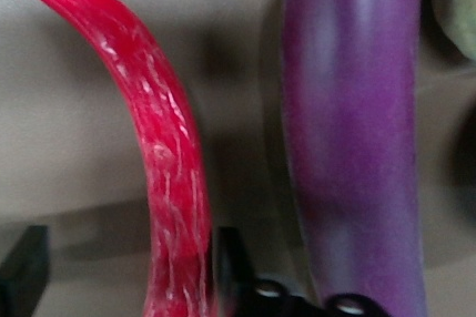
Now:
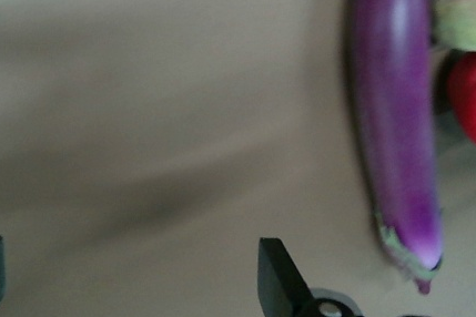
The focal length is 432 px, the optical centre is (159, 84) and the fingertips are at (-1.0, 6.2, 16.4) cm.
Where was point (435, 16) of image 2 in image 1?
[450, 0]
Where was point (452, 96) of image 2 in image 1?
out of view
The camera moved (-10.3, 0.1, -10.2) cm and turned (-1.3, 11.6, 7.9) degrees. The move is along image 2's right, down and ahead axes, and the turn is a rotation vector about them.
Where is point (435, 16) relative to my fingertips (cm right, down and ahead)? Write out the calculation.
Same point in image 1: (450, 0)
Lens distortion: small
Without the rotation = (450, 0) rotated by (1.3, -11.6, -7.9) degrees = (325, -31)
Shift in x = 325 − 435 = -110 px
Pixels from centre = 325 − 159 = 166 px
Depth = (focal length × move right − pixels from centre × move ahead) / shift = (432 × (-10.3) − 166 × (-10.2)) / (-110) = (-4449.6 − (-1693.2)) / (-110) = -2756.4 / (-110) = 25.1 cm
Right of the camera ≈ 16.2 cm
Down from the camera ≈ -4.0 cm
Offset = (right, down, depth) − fingertips = (16.2, -4.0, 25.1) − (-1.0, 6.2, 16.4) = (17.2, -10.2, 8.7) cm
Between the fingers? no
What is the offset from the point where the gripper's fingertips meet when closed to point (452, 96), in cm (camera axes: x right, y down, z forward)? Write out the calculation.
Same point in image 1: out of view, so can't triangulate
Estimated depth ≈ 27.6 cm
Right of the camera ≈ 18.9 cm
Down from the camera ≈ 0.8 cm
Offset = (right, down, depth) − fingertips = (18.9, 0.8, 27.6) − (-1.0, 6.2, 16.4) = (19.9, -5.4, 11.2) cm
Between the fingers? no
